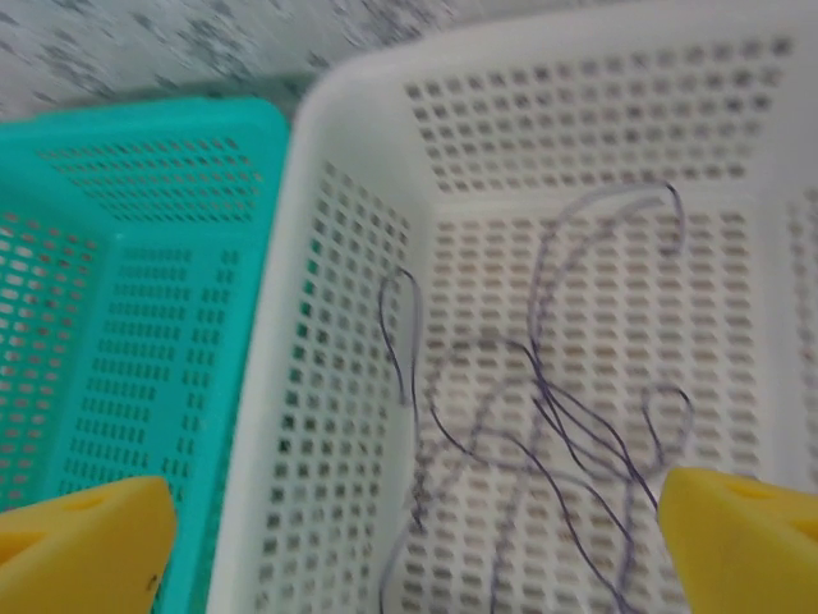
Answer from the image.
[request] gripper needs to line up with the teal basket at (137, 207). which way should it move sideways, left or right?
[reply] Left.
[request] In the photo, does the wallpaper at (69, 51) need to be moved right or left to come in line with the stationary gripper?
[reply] Right.
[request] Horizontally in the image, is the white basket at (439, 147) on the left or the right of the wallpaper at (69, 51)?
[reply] Right.
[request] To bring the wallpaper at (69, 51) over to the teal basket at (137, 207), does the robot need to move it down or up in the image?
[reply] Down.
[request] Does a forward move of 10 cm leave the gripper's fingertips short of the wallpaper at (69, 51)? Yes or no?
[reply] Yes.
